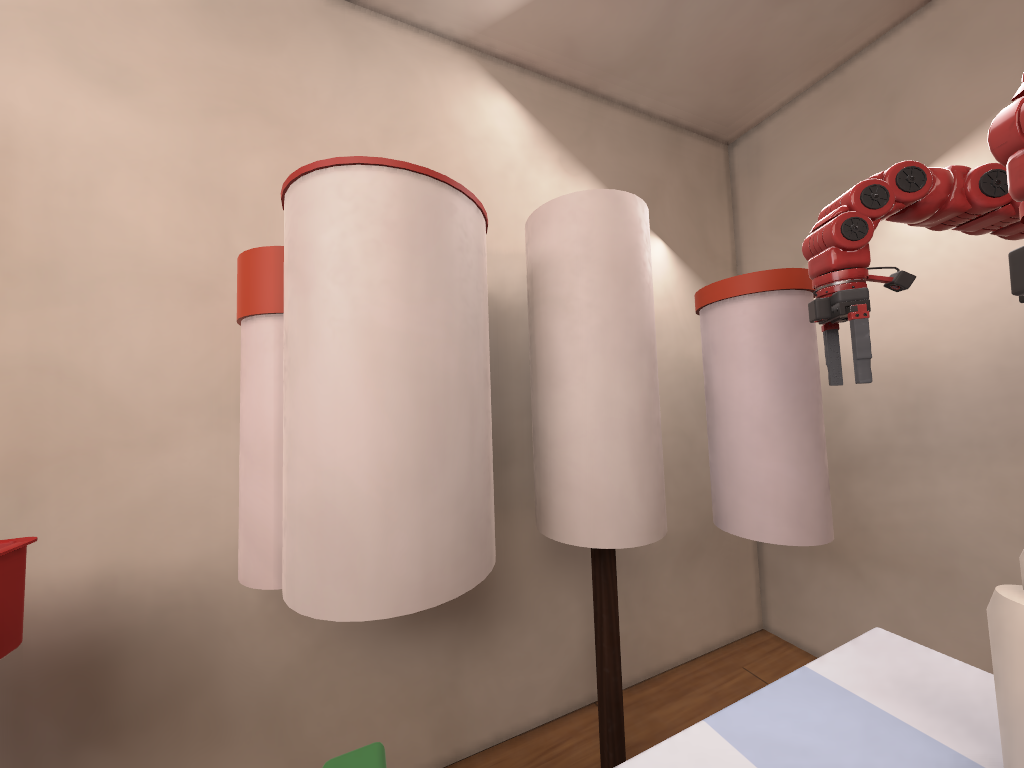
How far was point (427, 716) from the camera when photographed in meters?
1.076

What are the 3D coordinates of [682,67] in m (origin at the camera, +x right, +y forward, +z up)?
(0.655, 1.389, 1.216)

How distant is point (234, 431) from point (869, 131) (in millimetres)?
2318

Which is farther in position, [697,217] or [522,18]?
[697,217]

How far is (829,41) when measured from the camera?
1306 mm

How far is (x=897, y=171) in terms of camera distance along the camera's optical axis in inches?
22.38

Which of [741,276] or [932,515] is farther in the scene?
[932,515]

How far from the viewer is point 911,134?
1.226 m

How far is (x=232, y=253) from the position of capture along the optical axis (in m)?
0.963

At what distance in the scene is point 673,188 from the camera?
5.409ft

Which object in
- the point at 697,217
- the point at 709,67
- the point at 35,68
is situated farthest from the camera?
the point at 697,217

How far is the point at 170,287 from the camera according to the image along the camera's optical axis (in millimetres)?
906

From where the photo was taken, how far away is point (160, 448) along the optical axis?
87.7 cm

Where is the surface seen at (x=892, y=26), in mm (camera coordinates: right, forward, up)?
(1327, 1261, 1247)

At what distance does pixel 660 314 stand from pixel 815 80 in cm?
110.6

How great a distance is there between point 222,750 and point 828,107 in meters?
2.858

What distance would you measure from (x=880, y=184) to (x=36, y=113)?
1723mm

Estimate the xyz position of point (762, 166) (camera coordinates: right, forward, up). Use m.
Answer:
(1.159, 1.672, 1.006)

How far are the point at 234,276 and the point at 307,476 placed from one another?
2.217 ft

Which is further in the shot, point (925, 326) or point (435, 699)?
point (925, 326)

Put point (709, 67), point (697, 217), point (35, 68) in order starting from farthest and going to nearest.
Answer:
point (697, 217), point (709, 67), point (35, 68)

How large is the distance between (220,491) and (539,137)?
1.547 metres

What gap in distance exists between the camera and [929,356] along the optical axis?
1.191 meters
